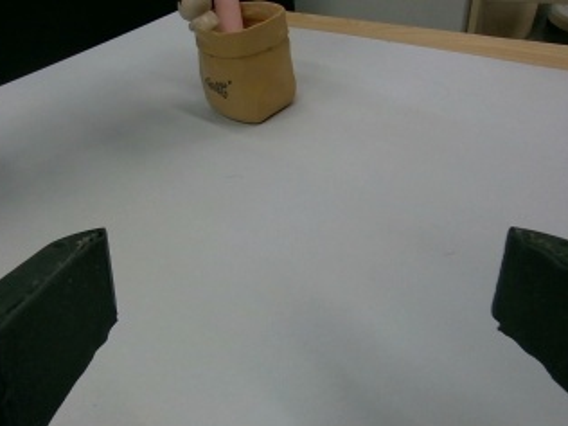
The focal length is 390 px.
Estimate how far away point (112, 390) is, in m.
0.176
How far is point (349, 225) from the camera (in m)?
0.226
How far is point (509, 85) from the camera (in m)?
0.305
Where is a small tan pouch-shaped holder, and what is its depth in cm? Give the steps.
Location: (245, 58)
Edge pixels: (199, 70), (290, 56)
Size in the image = √((290 − 199)² + (70 − 56)²) = 92 px
True size ≈ 7.4 cm
Distance from the camera = focal length × true size ÷ size in the image = 390 × 7.4 ÷ 92 = 31.4 cm
